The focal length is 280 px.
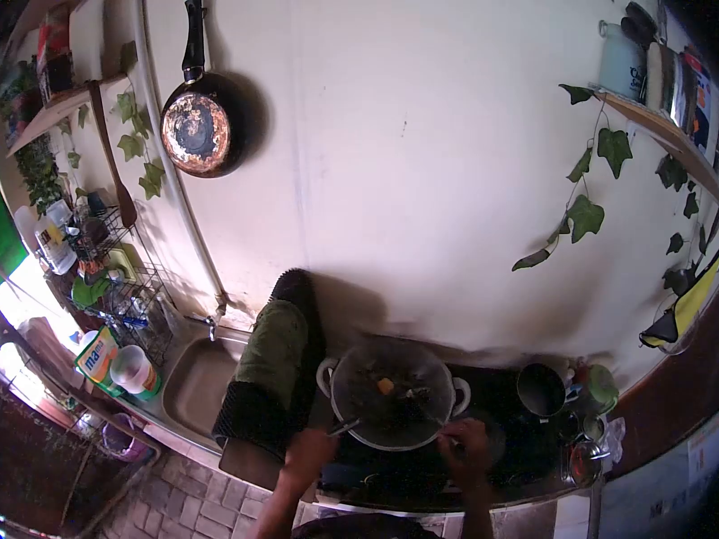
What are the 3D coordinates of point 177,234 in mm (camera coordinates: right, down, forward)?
(-486, -100, 624)

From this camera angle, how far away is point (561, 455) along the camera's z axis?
531 mm

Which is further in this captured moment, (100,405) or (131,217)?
(100,405)

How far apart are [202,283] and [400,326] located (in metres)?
0.589

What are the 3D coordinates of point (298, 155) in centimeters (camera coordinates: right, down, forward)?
(-10.5, -20.2, 45.3)

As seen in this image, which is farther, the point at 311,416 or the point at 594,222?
the point at 311,416

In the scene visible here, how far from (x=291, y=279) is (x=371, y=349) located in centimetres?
28.0

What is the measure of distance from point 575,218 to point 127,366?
3.817 ft

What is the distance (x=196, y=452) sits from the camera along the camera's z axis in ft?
2.968

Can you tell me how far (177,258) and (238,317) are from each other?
286 mm

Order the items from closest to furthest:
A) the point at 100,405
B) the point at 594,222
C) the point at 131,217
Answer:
the point at 594,222 < the point at 131,217 < the point at 100,405

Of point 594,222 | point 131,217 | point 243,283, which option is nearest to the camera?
point 594,222

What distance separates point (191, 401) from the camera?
0.814 meters

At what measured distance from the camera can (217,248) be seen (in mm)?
648

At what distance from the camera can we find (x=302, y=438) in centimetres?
44.9

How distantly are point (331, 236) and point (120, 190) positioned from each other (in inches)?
19.47

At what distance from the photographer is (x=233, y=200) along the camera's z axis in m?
0.528

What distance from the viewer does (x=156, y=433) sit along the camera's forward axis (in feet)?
2.940

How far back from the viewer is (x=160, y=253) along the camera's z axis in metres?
0.698

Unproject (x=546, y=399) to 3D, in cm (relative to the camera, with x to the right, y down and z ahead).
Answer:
(54.3, 35.9, 59.2)

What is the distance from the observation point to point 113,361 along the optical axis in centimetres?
57.0

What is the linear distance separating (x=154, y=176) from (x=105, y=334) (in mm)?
563
